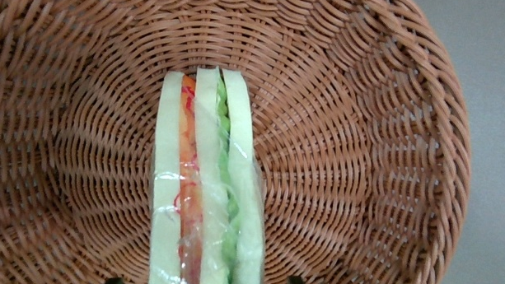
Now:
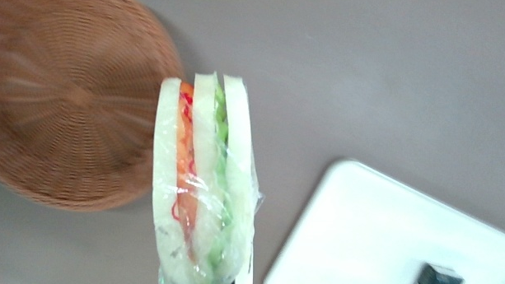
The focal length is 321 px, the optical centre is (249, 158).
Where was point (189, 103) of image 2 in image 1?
moved
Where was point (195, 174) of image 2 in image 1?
moved
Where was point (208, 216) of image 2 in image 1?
moved
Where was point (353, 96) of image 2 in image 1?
out of view
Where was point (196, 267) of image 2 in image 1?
moved
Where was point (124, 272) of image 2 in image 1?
out of view
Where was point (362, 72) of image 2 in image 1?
out of view
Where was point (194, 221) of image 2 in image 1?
moved
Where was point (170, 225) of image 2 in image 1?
moved
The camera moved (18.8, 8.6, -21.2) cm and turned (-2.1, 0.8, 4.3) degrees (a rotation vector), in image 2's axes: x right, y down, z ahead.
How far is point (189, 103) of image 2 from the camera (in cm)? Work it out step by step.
In image 1: it moved, so can't triangulate
Depth ≈ 15.2 cm
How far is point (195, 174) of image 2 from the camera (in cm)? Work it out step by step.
In image 1: it moved, so can't triangulate
Depth ≈ 13.6 cm
